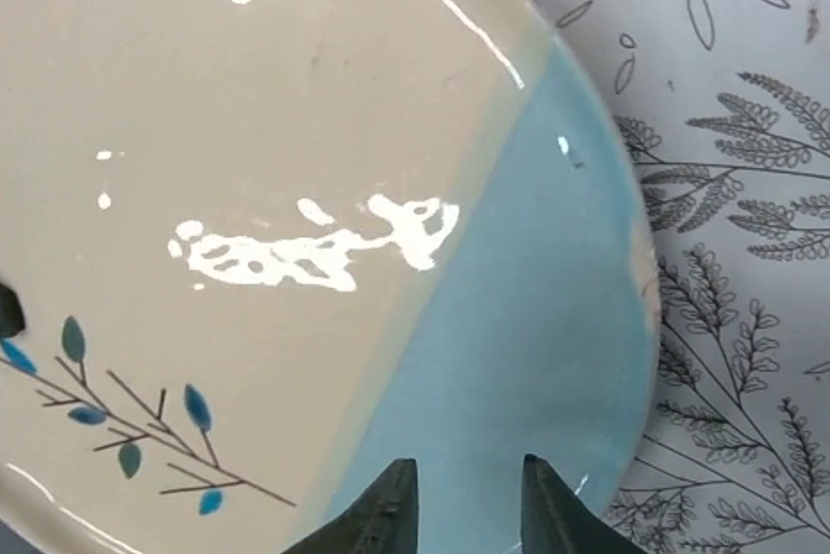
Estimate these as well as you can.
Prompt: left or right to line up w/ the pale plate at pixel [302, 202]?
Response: left

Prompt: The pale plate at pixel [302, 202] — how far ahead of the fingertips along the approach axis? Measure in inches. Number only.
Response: 2.0

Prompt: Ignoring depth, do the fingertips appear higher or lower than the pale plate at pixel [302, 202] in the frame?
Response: lower

